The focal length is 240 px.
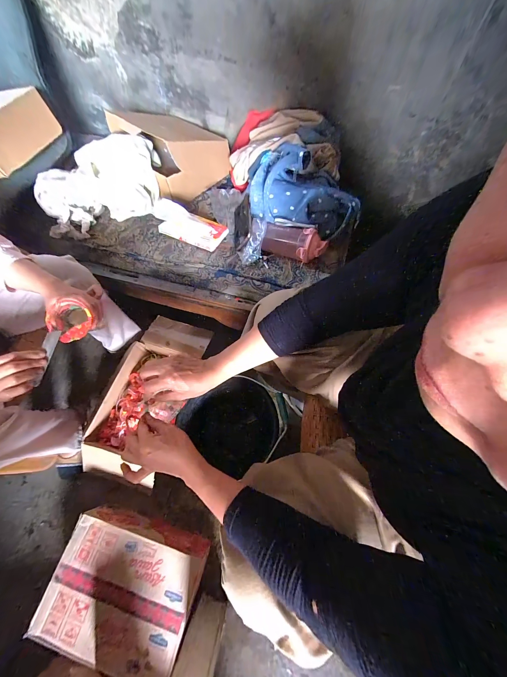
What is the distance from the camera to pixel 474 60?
541mm

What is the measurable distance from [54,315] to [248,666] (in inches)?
36.39

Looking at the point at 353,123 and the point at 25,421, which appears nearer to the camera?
the point at 25,421

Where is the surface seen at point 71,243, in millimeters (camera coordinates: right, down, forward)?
(-546, -284, 719)

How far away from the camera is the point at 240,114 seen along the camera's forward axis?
0.77m

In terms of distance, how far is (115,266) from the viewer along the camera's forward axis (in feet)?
2.37

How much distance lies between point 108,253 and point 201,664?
0.97m

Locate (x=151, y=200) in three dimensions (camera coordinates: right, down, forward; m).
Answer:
(-0.295, -0.399, 0.697)

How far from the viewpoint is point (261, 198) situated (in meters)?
0.66

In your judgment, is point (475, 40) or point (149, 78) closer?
point (475, 40)

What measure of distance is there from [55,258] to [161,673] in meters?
0.95

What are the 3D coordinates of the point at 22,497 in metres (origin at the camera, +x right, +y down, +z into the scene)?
(-0.702, 0.483, 0.731)

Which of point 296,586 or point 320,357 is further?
point 320,357

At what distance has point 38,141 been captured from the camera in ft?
2.12

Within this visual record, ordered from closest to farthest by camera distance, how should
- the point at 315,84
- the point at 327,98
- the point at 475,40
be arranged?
the point at 475,40, the point at 315,84, the point at 327,98

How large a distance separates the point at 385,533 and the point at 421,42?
0.92 m

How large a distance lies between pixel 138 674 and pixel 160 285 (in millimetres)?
898

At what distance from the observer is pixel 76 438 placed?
709 mm

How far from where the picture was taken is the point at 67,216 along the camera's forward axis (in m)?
0.67

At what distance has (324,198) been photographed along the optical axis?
2.040 feet

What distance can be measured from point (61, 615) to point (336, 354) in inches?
33.07

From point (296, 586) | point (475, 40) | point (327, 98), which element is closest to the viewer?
point (296, 586)

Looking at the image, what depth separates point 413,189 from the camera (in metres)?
0.79
